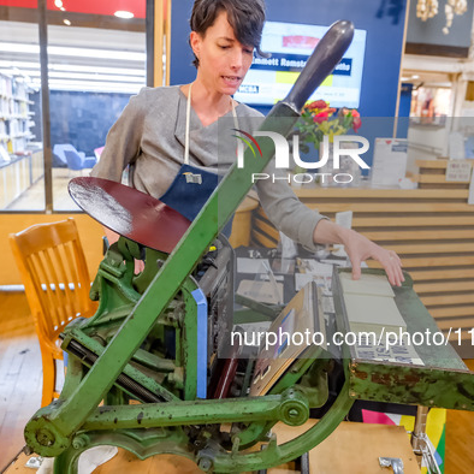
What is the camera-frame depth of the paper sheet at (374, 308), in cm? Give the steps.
Edges: (345, 307), (400, 312)
Actual size across the line of sight ~ 9.2 cm
Size in the image = sqrt((400 - 345)**2 + (312 - 307)**2) = 55 px
Focal length ~ 500 px
Distance = focal length * actual size / size in the image = 500 * 9.2 / 55 = 83.6 cm
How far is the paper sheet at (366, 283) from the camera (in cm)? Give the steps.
Edges: (340, 283), (391, 286)
Actual size across the line of sight ~ 9.1 cm
Size in the image = sqrt((391 - 340)**2 + (286 - 283)**2) = 51 px
Distance = focal length * actual size / size in the image = 500 * 9.1 / 51 = 89.2 cm
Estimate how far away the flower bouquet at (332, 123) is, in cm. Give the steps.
Edges: (296, 125), (361, 125)
Actual size across the line of sight ~ 29.6 cm
Size in the image = 361 - 296 = 65 px
Distance = focal length * actual size / size in the image = 500 * 29.6 / 65 = 227.7 cm
